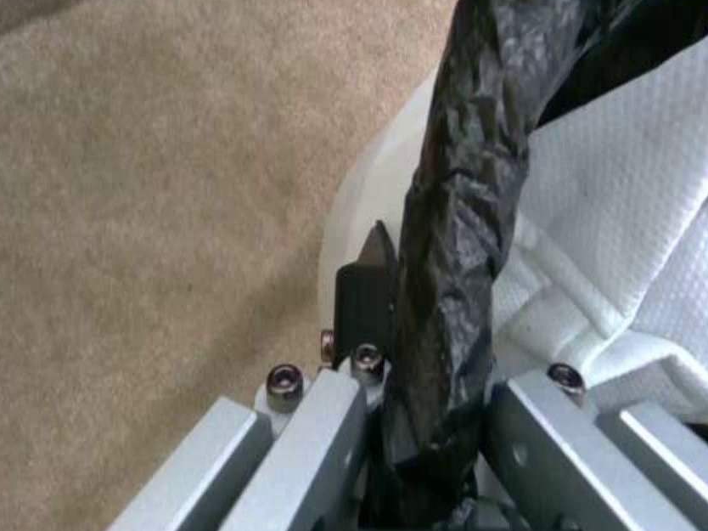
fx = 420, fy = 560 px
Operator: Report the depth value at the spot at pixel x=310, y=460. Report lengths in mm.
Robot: 72 mm
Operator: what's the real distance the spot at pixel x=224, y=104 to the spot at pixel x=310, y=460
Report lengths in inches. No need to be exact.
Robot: 17 in
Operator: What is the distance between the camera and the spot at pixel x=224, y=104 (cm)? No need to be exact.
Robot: 44 cm
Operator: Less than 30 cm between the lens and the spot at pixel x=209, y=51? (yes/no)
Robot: no
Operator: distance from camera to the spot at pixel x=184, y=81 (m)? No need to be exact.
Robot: 0.43 m
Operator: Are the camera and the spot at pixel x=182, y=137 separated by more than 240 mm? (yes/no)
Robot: yes
